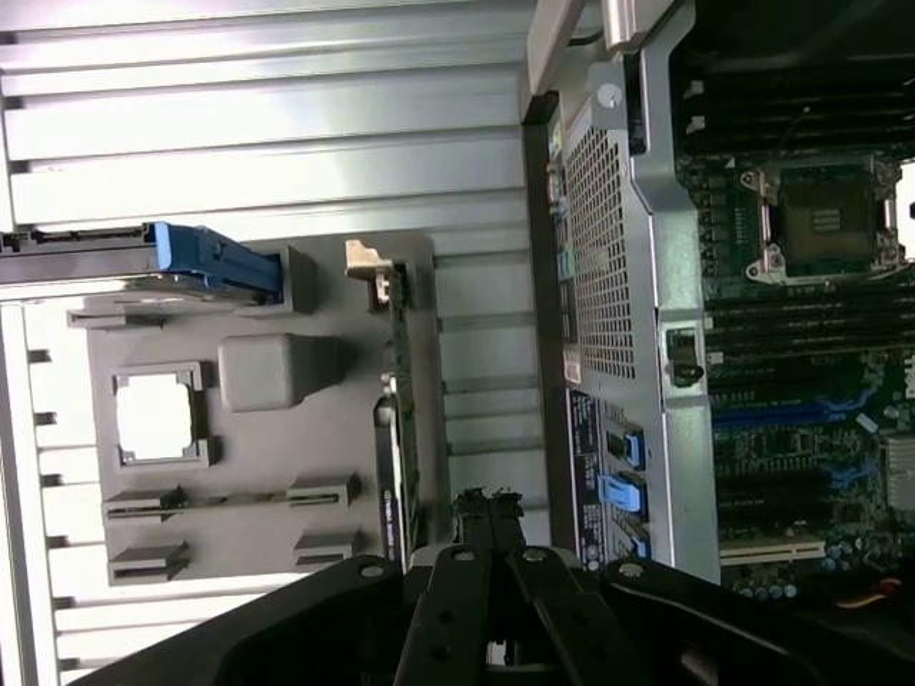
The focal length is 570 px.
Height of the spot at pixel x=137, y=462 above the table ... 2.1 cm
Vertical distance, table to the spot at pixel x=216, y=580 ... 0.0 cm
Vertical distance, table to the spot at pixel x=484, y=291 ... 0.0 cm
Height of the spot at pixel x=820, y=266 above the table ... 1.6 cm
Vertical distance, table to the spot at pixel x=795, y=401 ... 1.6 cm
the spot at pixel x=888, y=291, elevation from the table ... 1.5 cm
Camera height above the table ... 35.5 cm
